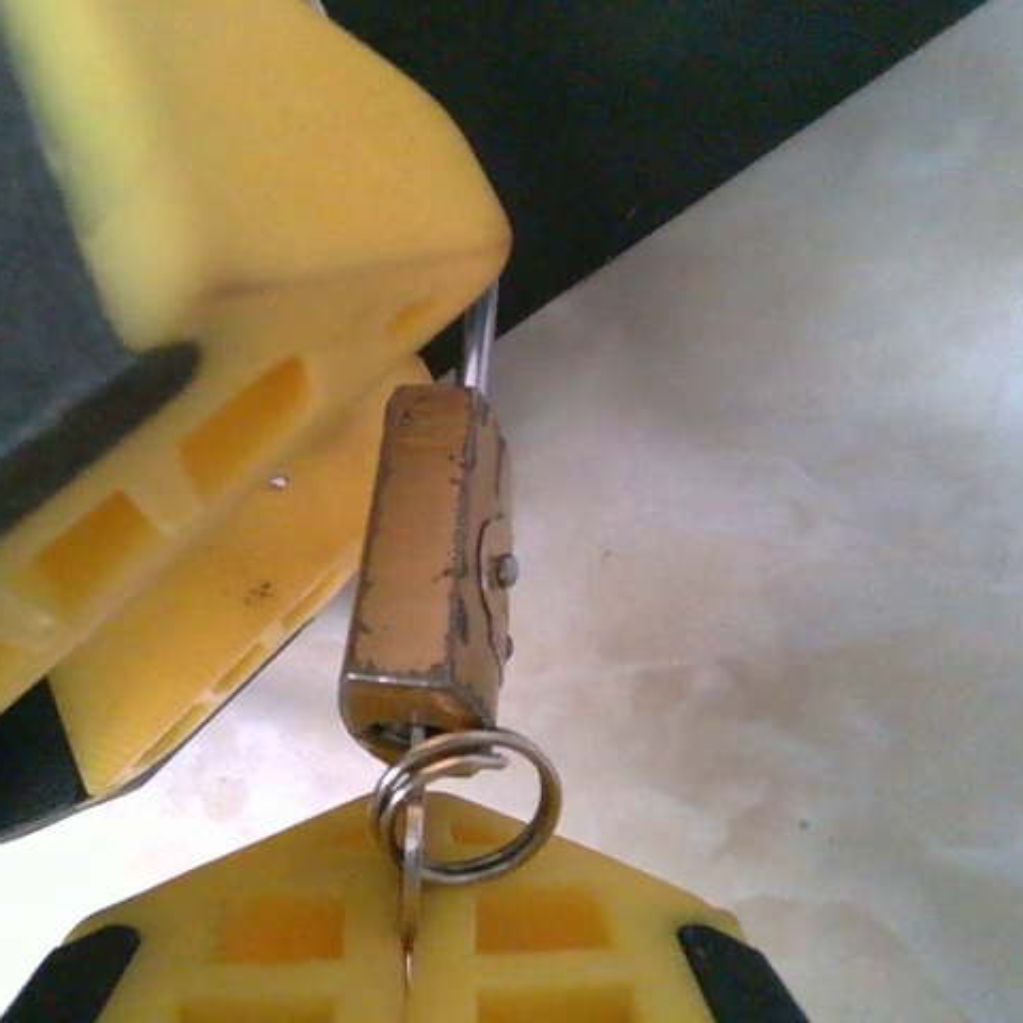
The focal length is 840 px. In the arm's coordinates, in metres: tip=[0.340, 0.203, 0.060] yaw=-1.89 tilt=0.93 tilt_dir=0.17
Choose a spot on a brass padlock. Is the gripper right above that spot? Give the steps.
Brass padlock: pixel (431, 559)
Spot straight below the gripper: (564, 828)
Error right in the image ≈ 0.021 m (as if seen from straight overhead; perspective puts the point's pixel left of the landing spot)
Error up in the image ≈ 0.022 m
Image right, in the arm's axes = (cos(yaw), sin(yaw)) = (cos(-1.89), sin(-1.89)) = (-0.314, -0.949)
Image up, in the arm's axes = (-sin(yaw), cos(yaw)) = (0.949, -0.314)
Move = error right × image right + error up × image up = 0.021 × (-0.314, -0.949) + 0.022 × (0.949, -0.314) = (0.014, -0.027) m
Goal = tip + move = (0.340, 0.203) + (0.014, -0.027) = (0.354, 0.176) m
Distance to move = √(0.014² + (-0.027)²) = 0.030 m
Lined up (within 0.02 m)? 0.030 ≥ 0.02, so no
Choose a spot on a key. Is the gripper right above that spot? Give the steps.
Key: pixel (412, 896)
Spot straight below the gripper: (564, 828)
Error right in the image ≈ 0.016 m (as if seen from straight overhead; perspective puts the point's pixel left of the landing spot)
Error up in the image ≈ -0.004 m
Image right, in the arm's axes = (cos(yaw), sin(yaw)) = (cos(-1.89), sin(-1.89)) = (-0.314, -0.949)
Image up, in the arm's axes = (-sin(yaw), cos(yaw)) = (0.949, -0.314)
Move = error right × image right + error up × image up = 0.016 × (-0.314, -0.949) + (-0.004) × (0.949, -0.314) = (-0.009, -0.014) m
Goal = tip + move = (0.340, 0.203) + (-0.009, -0.014) = (0.331, 0.189) m
Distance to move = √((-0.009)² + (-0.014)²) = 0.017 m
Lined up (within 0.02 m)? 0.017 < 0.02, so yes
